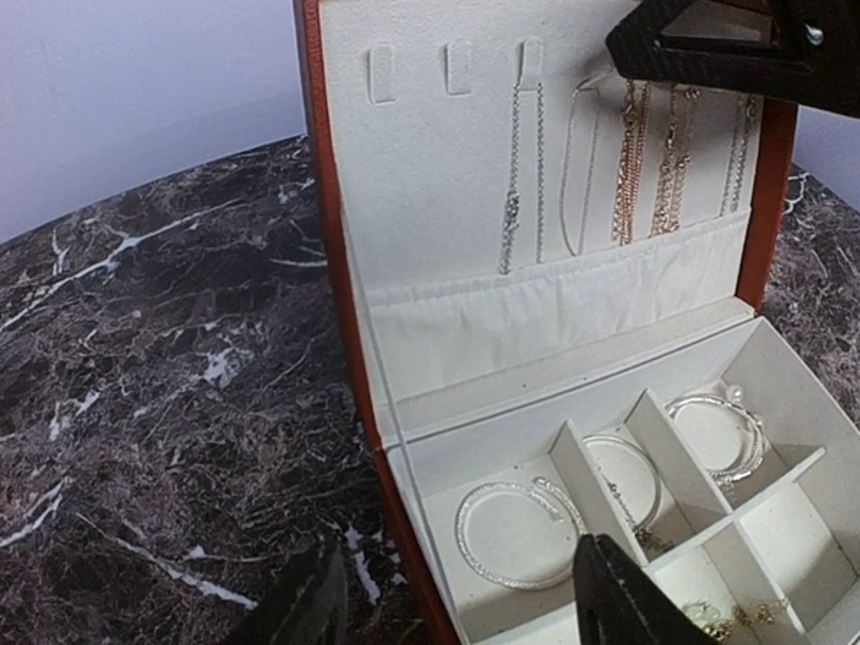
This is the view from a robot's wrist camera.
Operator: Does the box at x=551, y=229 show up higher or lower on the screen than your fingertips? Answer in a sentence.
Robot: The box at x=551, y=229 is higher in the image.
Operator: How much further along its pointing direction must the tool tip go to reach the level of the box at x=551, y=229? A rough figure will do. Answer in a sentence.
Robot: The along-axis distance from the fingertips to the box works out to 123 millimeters.
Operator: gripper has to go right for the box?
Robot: yes
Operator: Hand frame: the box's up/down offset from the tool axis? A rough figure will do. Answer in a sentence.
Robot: In the tool frame, the box's up/down displacement from the approach line is 35 millimeters up.
